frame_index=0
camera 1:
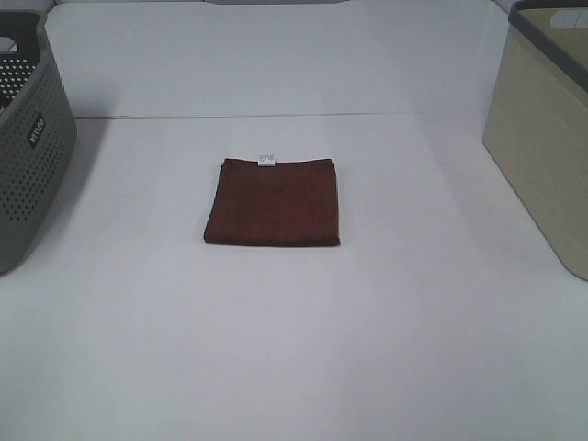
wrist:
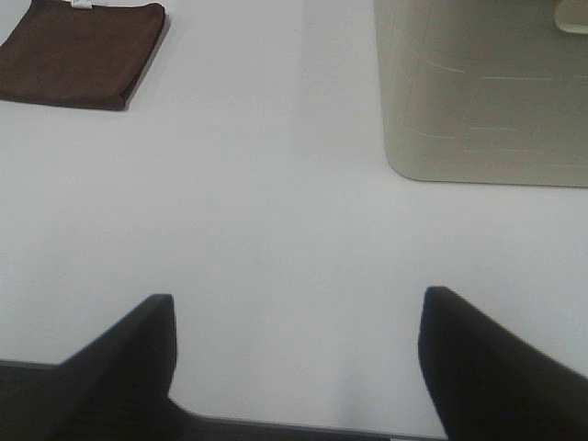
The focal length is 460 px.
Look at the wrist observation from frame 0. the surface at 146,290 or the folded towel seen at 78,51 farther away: the folded towel seen at 78,51
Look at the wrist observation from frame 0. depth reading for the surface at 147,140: 441 millimeters
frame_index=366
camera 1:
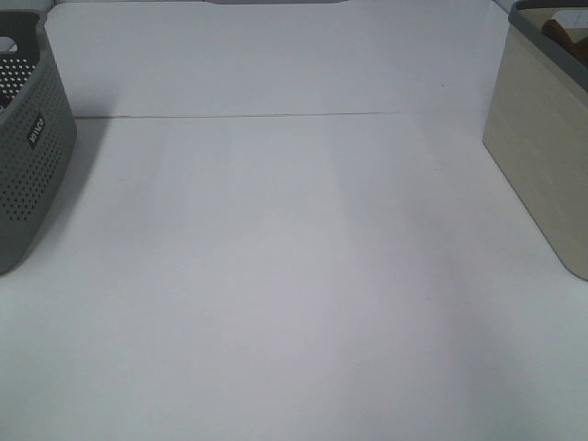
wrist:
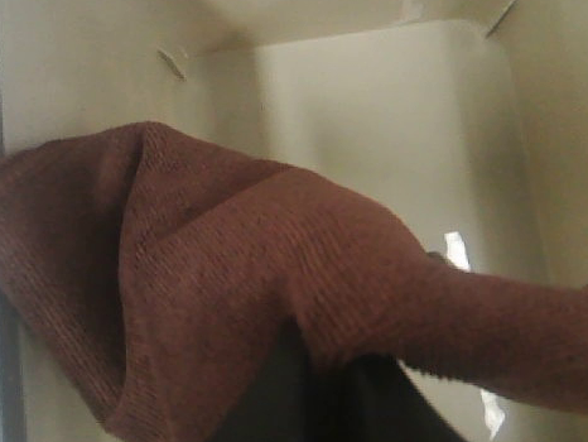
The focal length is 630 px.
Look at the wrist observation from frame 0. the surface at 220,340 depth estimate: 326 millimeters
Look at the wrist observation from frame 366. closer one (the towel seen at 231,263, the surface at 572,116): the towel seen at 231,263
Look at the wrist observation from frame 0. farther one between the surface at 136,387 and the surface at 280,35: the surface at 280,35
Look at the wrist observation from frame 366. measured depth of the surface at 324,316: 104 millimeters
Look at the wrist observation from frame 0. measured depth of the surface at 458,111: 327 millimeters
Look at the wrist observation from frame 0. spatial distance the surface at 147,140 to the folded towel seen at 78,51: 156 millimeters
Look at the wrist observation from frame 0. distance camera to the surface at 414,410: 297 millimeters
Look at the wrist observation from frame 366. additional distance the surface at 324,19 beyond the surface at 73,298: 199 millimeters
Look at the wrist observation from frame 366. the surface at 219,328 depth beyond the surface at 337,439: 24 millimeters
